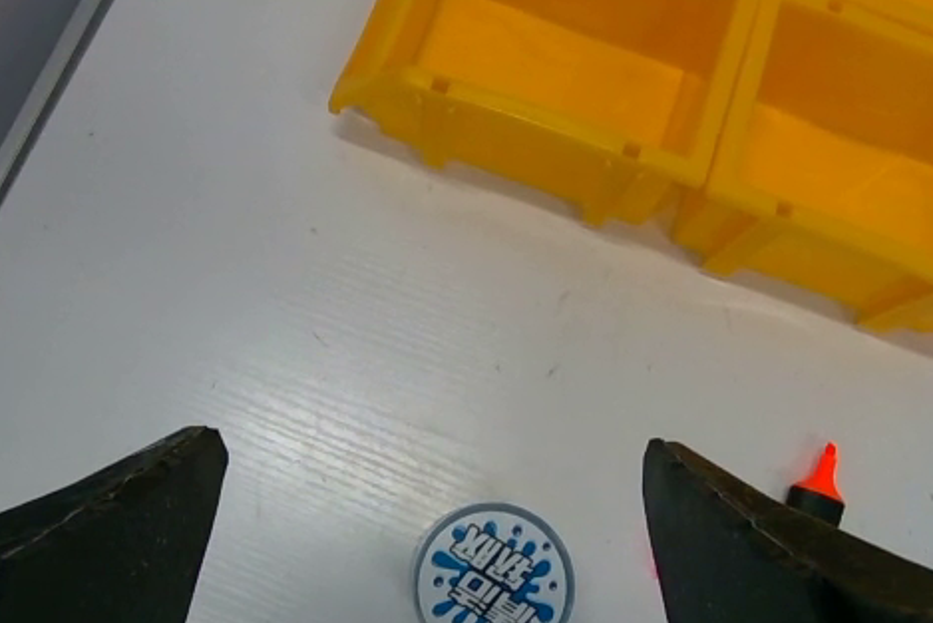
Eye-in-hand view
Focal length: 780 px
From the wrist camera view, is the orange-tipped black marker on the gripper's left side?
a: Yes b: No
b: No
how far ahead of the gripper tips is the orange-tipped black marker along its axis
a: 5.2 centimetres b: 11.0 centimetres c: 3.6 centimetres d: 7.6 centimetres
b: 11.0 centimetres
